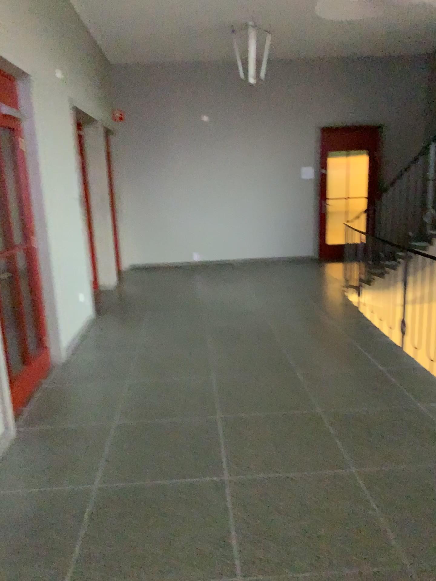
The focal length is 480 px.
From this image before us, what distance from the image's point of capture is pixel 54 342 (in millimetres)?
4129

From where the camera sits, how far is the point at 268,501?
7.76ft

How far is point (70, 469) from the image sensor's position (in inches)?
105

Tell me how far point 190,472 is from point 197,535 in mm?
485

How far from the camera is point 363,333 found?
15.7 ft

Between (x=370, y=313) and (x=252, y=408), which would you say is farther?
(x=370, y=313)

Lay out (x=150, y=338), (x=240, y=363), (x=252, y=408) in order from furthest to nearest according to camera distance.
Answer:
(x=150, y=338) > (x=240, y=363) > (x=252, y=408)

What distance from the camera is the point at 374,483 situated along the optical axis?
97.8 inches

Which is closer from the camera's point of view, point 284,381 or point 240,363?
point 284,381

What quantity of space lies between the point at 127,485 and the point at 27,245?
2.02 m

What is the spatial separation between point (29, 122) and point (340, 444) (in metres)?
3.23

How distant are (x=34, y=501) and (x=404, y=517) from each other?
1.79 m

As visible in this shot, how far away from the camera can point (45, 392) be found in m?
3.67

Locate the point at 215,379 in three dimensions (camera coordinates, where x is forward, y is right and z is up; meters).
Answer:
(3.85, -0.01, -0.76)

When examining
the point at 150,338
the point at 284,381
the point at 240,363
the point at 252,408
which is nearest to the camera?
the point at 252,408

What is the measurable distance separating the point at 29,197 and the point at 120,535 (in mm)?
2619

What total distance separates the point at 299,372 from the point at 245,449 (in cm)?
123

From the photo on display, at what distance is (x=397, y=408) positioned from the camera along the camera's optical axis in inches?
129

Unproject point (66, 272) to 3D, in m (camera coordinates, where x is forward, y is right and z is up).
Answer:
(4.64, -1.46, 0.11)

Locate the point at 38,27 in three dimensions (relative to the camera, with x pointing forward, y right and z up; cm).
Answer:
(399, -148, 213)

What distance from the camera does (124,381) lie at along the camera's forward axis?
386 centimetres

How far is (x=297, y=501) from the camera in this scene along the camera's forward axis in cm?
236
